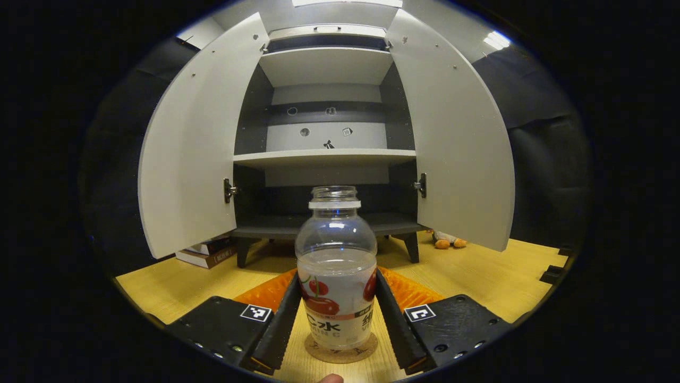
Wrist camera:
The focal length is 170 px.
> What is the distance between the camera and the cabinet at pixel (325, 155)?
13.5 inches
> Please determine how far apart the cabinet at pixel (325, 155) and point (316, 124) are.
12.9 inches
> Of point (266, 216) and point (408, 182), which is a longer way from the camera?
Point (266, 216)
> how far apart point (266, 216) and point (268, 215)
1.2 inches
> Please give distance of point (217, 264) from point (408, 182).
23.2 inches
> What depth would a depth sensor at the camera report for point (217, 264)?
13.4 inches
